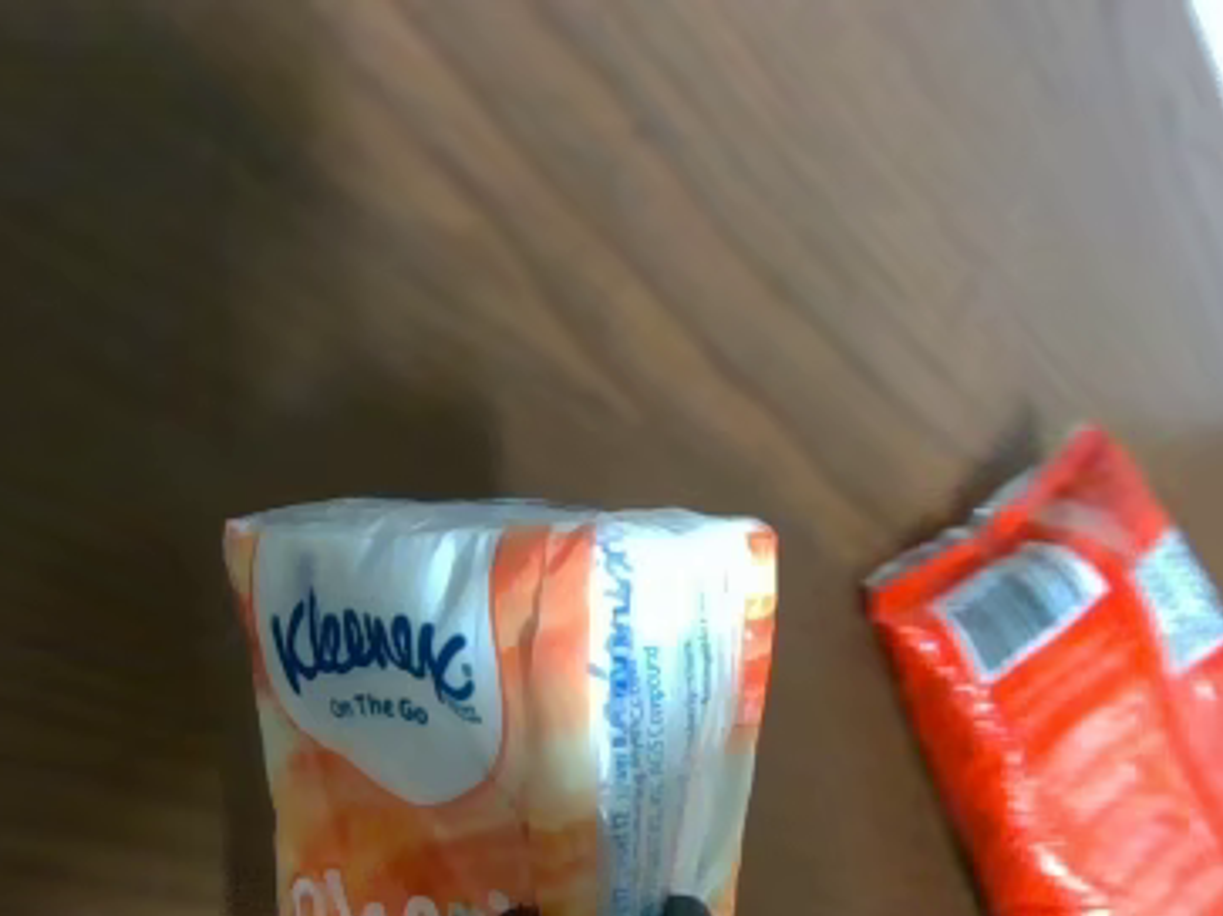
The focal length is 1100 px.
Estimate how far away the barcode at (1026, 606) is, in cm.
24.3
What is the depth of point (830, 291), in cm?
24.4
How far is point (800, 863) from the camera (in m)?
0.227
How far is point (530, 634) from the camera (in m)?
0.085
